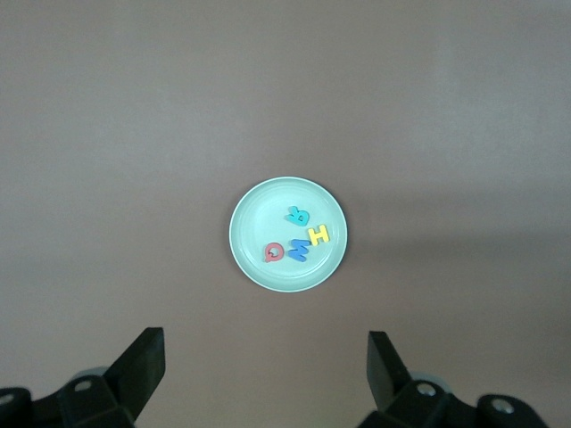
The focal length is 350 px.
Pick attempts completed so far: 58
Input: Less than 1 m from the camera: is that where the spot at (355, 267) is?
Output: Yes
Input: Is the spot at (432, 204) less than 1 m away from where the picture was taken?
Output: Yes
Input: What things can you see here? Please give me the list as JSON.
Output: ["pale green plate", "teal letter", "yellow letter", "blue letter", "red letter", "black gripper fingers"]
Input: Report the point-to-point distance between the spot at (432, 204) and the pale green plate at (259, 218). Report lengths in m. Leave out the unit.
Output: 0.302
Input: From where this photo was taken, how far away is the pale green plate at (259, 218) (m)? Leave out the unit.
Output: 0.603
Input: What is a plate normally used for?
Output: It is normally used for holding or serving food.
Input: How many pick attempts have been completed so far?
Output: 58 pick attempts
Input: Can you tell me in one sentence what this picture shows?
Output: A pale green round plate holding four colourful letter shapes sits on a plain greyish-brown surface, with two black gripper fingers at the bottom edge of the view.
